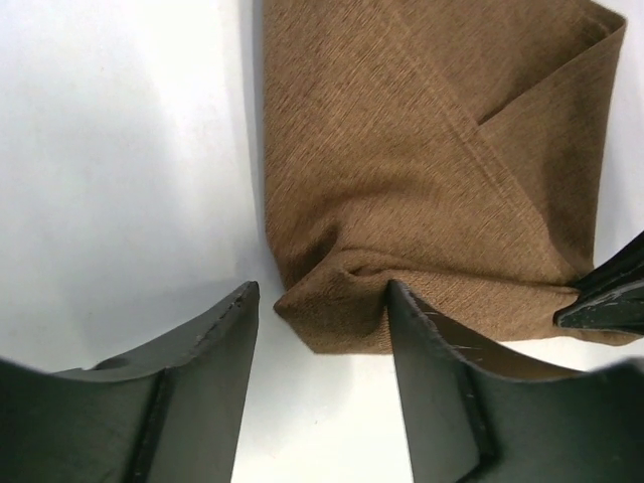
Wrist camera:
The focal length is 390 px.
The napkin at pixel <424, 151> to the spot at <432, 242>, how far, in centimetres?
It comes to 4.3cm.
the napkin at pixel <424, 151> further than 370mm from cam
no
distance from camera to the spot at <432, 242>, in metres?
That's 0.184m.
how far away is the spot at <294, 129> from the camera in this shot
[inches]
Estimated at 6.0in.
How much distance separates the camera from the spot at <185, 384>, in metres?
Somewhere near 0.073m.
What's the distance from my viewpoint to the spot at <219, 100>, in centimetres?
Around 14.7cm.
